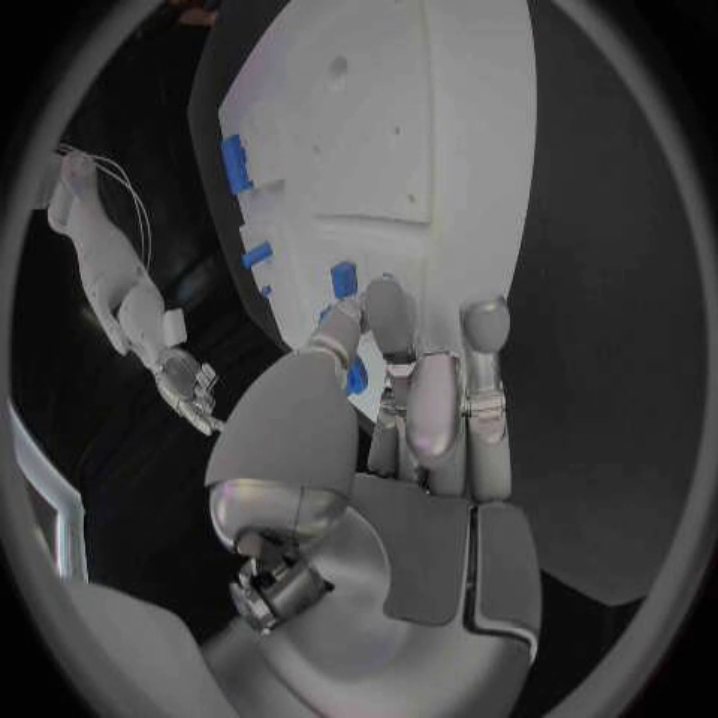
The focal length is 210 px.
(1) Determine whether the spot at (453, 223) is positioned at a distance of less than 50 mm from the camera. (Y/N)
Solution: N
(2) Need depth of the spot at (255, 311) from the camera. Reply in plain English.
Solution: The camera is 546 mm from the spot at (255, 311).
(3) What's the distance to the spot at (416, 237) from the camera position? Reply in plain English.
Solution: Around 107 mm.
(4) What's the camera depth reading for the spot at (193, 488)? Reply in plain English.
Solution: The spot at (193, 488) sits about 638 mm away.
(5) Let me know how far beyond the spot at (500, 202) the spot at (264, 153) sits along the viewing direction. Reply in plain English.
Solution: by 82 mm
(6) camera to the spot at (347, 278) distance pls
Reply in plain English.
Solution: I'd say 143 mm.
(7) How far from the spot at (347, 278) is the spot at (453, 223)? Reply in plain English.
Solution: I'd say 80 mm.
